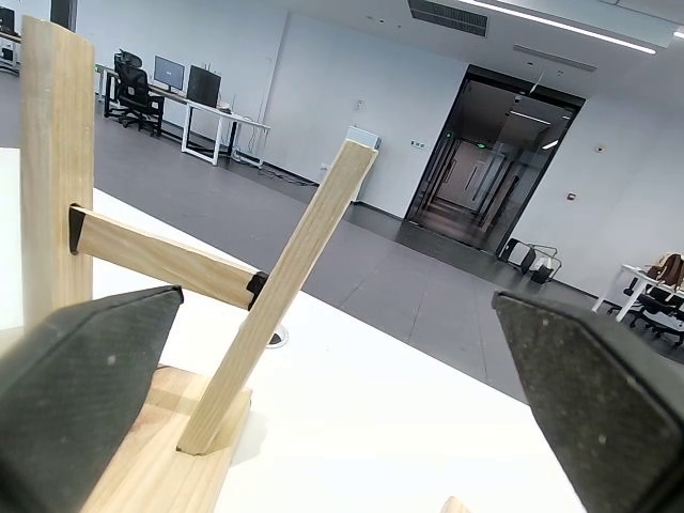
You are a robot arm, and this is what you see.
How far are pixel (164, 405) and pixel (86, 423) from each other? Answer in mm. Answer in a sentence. From pixel (164, 405) to pixel (86, 423) it is 194 mm.
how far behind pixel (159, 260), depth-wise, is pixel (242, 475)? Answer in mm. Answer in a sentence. The depth gap between pixel (159, 260) and the farther pixel (242, 475) is 34 mm.
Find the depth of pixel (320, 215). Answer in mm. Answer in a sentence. The distance from the camera to pixel (320, 215) is 168 mm.
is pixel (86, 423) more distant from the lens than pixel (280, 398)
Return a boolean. False
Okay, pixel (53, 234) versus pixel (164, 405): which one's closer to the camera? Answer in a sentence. Between pixel (53, 234) and pixel (164, 405), the lens is nearest to pixel (53, 234).
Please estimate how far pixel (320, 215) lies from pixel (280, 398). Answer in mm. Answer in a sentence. Taking depth into account, pixel (320, 215) and pixel (280, 398) are 198 mm apart.
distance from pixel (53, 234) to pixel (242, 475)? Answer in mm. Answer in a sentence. The distance of pixel (53, 234) from pixel (242, 475) is about 190 mm.
